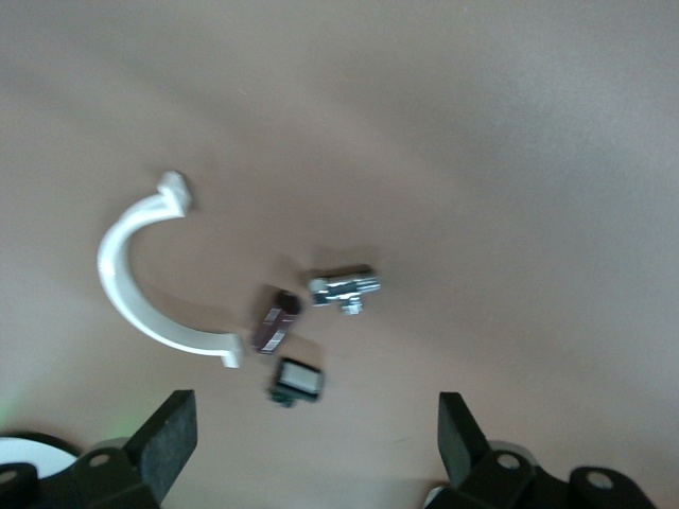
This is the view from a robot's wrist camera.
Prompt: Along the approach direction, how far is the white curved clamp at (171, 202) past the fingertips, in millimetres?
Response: 152

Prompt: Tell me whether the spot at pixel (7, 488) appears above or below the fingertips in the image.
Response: below

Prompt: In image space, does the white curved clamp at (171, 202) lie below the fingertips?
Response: no

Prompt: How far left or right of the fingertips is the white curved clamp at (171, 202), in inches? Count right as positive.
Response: -4.7

